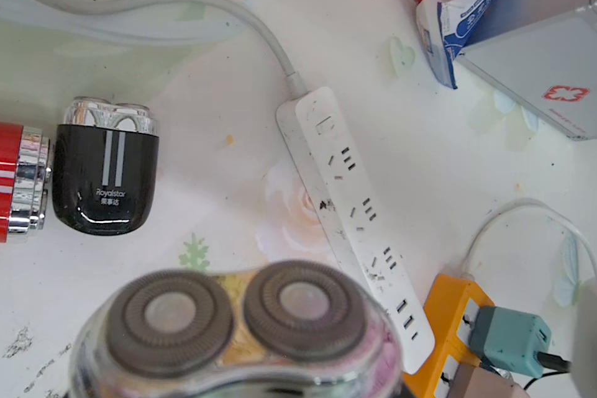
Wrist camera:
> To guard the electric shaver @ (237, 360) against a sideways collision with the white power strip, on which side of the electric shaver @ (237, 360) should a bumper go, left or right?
Right
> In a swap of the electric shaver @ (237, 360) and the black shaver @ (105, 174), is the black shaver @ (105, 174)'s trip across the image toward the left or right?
Right
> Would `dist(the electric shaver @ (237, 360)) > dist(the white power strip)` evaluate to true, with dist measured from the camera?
No
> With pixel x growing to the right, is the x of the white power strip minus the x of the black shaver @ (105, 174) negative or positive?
Positive
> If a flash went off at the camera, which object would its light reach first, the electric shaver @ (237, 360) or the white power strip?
The electric shaver
